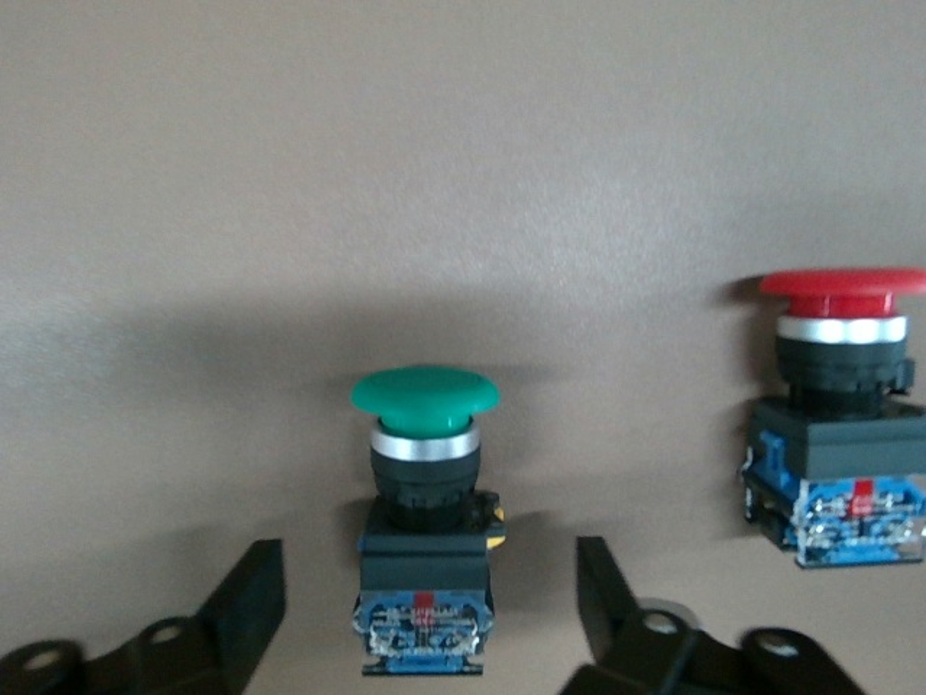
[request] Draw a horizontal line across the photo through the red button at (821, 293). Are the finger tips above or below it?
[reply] The finger tips appear below the red button at (821, 293) in the photo.
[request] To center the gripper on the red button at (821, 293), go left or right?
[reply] Confirmed: right.
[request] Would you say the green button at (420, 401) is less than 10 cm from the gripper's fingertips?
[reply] Yes
